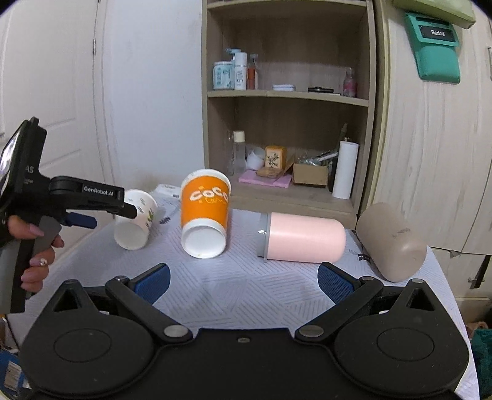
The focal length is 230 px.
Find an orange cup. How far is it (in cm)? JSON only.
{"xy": [205, 189], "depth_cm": 34.0}
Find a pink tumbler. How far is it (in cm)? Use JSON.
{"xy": [286, 236], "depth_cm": 27.8}
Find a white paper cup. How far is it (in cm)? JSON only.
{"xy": [130, 232], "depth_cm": 30.7}
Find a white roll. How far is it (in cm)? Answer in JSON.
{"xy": [347, 154], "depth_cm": 62.5}
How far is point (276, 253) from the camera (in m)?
0.287
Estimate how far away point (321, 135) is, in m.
0.822
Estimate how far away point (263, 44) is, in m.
0.716
